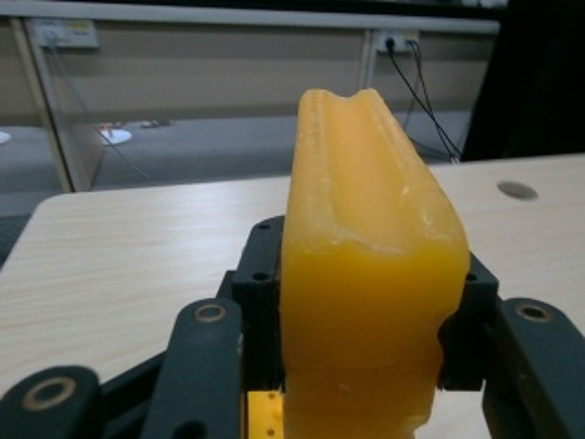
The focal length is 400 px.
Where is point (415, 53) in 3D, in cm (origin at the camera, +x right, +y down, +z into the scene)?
(52.7, -70.5, 165.7)

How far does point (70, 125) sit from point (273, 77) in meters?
0.773

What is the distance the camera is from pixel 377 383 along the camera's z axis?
2.98 inches

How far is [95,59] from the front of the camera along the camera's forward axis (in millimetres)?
1381

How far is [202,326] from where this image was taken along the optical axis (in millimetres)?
69

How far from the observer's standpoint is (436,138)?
76.84 inches

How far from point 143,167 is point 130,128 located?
0.515 metres

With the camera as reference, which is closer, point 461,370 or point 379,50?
point 461,370

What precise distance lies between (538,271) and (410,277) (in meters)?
0.371

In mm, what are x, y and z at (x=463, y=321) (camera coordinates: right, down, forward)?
(33, 20, 75)

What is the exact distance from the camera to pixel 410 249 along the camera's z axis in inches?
2.56

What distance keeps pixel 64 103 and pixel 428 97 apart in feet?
4.914

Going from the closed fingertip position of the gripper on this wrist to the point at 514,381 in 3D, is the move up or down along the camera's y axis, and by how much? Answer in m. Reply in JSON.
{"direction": "down", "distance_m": 0.018}

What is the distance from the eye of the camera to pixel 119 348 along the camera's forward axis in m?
0.275

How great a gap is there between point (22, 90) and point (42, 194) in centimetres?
48.0

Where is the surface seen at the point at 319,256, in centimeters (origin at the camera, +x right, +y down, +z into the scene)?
(0.4, 0.6, 6.5)

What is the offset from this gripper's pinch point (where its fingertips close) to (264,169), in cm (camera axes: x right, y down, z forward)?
(-14.8, -24.8, 180.2)

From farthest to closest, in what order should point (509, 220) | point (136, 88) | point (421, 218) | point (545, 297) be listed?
point (136, 88), point (509, 220), point (545, 297), point (421, 218)

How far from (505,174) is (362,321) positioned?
0.569 meters

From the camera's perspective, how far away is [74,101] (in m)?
1.442

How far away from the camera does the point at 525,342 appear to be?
60mm

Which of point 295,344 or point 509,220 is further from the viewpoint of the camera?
point 509,220

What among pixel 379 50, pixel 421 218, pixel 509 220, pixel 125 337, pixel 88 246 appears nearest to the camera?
pixel 421 218

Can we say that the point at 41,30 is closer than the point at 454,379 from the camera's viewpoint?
No

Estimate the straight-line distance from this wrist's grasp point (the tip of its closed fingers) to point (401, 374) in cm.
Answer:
4.4

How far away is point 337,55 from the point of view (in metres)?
1.593

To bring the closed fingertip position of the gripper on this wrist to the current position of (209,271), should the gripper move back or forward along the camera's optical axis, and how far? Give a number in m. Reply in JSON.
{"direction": "forward", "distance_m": 0.234}
